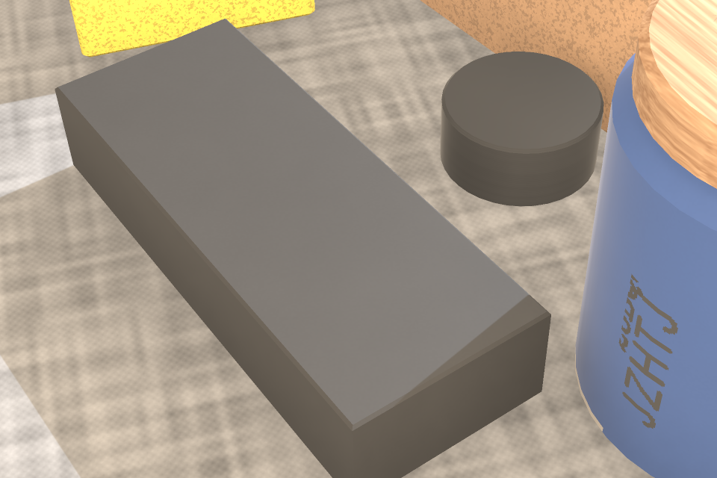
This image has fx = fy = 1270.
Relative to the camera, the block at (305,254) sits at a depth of 33.5 cm.
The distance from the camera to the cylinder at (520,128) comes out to 38.4 cm.
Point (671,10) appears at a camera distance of 27.3 cm.
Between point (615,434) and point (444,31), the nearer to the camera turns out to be point (615,434).
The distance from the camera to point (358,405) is 30.0 cm.
